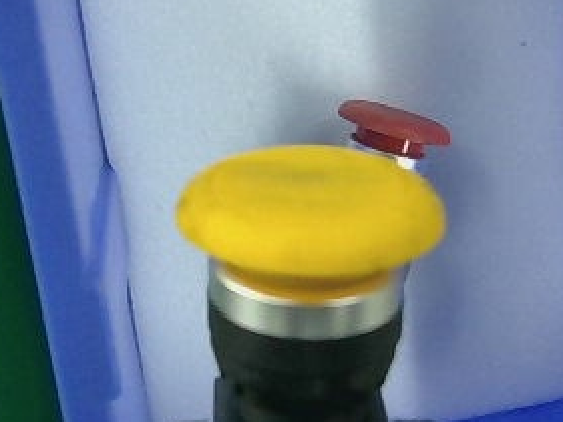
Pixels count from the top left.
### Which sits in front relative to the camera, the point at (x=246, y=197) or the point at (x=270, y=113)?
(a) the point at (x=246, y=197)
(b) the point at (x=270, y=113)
a

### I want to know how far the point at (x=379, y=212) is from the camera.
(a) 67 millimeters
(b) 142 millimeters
b

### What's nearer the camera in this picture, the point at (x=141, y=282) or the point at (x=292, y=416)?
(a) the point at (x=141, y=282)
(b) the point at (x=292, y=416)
b

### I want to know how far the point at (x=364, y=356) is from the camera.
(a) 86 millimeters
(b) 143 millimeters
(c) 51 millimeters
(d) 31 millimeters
b

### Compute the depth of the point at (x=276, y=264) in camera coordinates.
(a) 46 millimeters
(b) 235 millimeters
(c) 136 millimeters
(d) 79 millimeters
c

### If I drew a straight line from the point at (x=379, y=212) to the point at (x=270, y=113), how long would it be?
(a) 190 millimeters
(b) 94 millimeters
a

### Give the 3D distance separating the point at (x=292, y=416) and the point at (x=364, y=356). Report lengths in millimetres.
14 millimeters.

